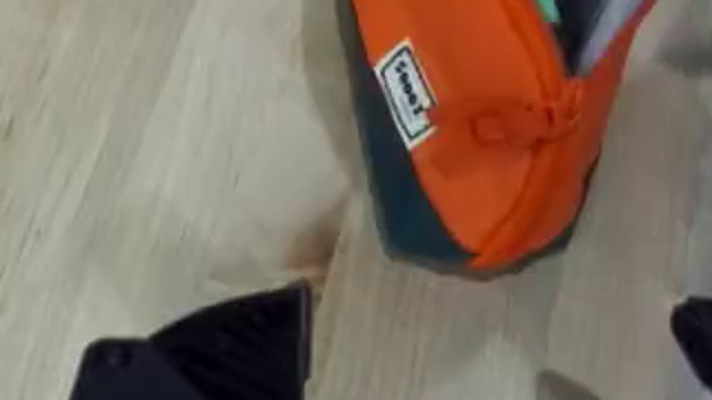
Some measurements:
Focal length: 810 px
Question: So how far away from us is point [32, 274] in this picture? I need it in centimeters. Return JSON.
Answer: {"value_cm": 31.6}

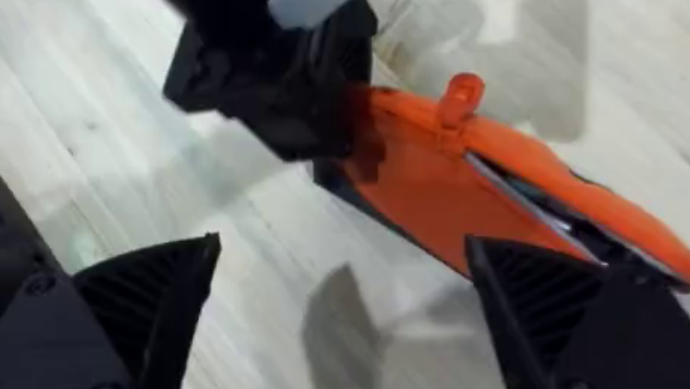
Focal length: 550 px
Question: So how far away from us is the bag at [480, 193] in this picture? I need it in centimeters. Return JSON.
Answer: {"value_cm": 27.3}

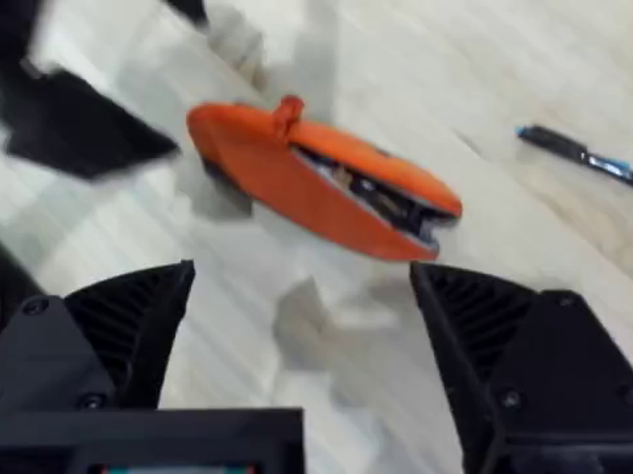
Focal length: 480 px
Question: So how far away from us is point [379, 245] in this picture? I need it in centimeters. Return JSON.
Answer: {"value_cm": 39.2}

